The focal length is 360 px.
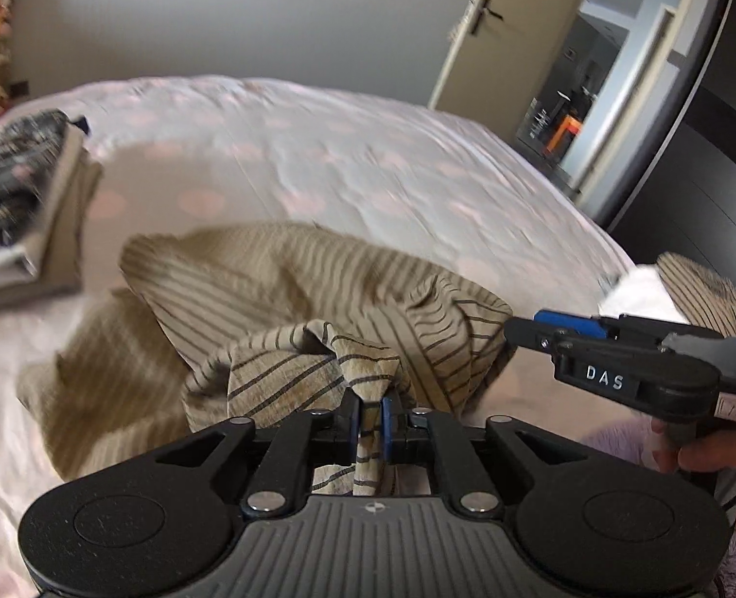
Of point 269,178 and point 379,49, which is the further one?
point 379,49

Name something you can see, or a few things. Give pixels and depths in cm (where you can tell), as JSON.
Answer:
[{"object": "striped shirt", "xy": [294, 295]}, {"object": "bed", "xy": [372, 169], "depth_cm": 64.7}]

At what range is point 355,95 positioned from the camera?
3.326 feet

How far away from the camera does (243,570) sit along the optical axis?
41 millimetres

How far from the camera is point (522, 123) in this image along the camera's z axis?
81.85 inches

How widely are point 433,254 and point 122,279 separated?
1.335 ft

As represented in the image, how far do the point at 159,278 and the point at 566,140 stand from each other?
374.6 centimetres

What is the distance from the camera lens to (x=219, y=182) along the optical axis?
0.489 m

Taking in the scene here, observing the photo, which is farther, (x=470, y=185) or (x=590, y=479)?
(x=470, y=185)

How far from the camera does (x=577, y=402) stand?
1.309 ft

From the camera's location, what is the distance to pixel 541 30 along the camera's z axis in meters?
1.499

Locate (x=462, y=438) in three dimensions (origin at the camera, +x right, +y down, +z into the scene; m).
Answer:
(0.023, 0.035, 0.083)

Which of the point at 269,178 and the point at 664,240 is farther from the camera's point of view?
the point at 664,240

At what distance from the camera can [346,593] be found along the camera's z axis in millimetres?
38

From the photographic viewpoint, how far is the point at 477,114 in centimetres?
186.8

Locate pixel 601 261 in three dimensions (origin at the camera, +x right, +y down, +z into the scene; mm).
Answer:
(543, -90, 712)

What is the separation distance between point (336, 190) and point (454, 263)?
0.218 metres

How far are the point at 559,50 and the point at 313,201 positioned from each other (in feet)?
7.414
